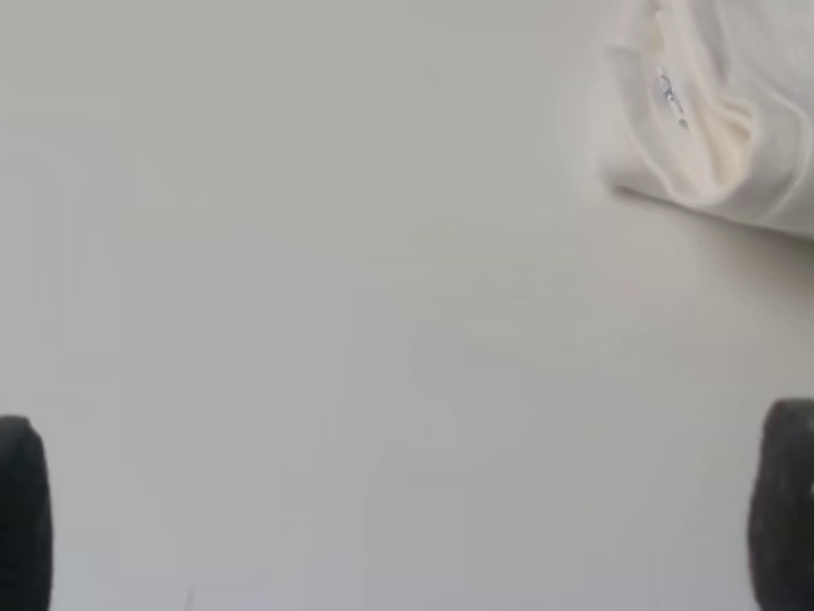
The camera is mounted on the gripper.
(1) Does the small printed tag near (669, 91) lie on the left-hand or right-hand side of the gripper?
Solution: right
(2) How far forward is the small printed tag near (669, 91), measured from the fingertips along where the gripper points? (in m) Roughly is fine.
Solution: around 0.35 meters
